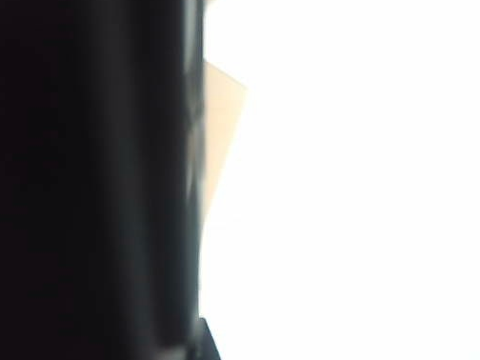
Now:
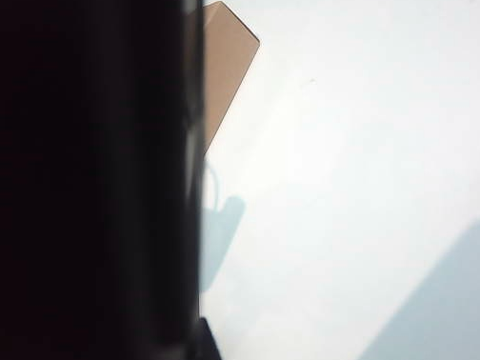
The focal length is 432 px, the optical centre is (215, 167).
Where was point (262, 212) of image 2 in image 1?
[261, 277]
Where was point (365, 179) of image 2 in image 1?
[361, 232]
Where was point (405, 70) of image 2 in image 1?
[391, 102]
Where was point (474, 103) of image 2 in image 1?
[468, 133]
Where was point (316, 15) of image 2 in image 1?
[300, 55]
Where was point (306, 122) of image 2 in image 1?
[298, 170]
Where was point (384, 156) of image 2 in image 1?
[379, 203]
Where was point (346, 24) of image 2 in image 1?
[329, 60]
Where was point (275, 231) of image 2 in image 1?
[276, 299]
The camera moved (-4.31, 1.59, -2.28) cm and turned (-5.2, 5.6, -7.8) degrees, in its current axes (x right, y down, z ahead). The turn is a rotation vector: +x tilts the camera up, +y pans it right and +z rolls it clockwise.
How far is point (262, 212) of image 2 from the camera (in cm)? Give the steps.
Same point in image 1: (261, 277)
Lens distortion: small
Corrected for the turn = (261, 277) rotated by (5.2, -5.6, 7.8) degrees = (206, 238)
Disparity in x = 206 - 262 = -56 px
Pixels from centre = 206 - 215 = -9 px
Depth = (focal length * move right - pixels from centre * move ahead) / disparity = (432 * (-4.31) - (-9) * (-2.28)) / (-56) = (-1861.92 - 20.52) / (-56) = -1882.44 / (-56) = 33.6 cm
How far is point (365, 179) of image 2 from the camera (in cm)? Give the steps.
Same point in image 1: (361, 232)
Lens distortion: small
Corrected for the turn = (361, 232) rotated by (5.2, -5.6, 7.8) degrees = (307, 207)
Disparity in x = 307 - 365 = -58 px
Pixels from centre = 307 - 215 = 92 px
Depth = (focal length * move right - pixels from centre * move ahead) / disparity = (432 * (-4.31) - 92 * (-2.28)) / (-58) = (-1861.92 - (-209.76)) / (-58) = -1652.16 / (-58) = 28.5 cm
